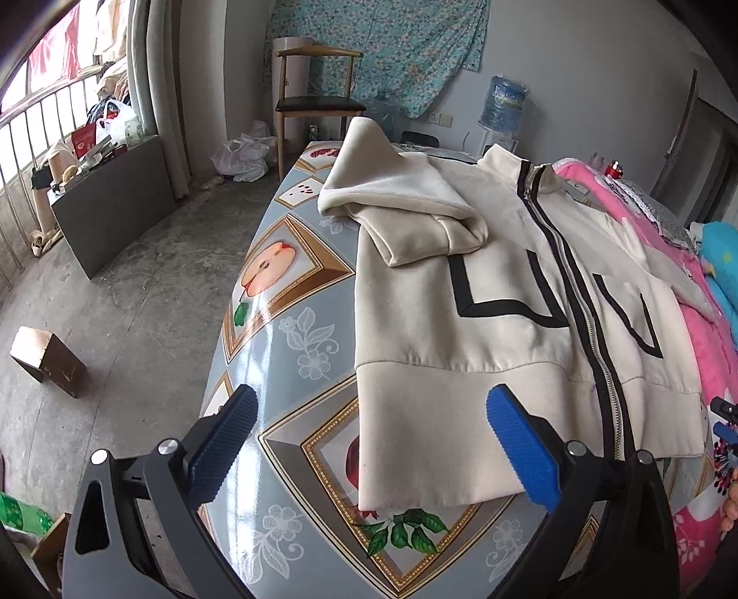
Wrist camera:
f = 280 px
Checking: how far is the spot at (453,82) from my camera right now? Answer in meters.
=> 1.39
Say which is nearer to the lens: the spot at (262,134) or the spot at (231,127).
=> spot at (231,127)
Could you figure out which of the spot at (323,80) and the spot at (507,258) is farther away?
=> spot at (323,80)
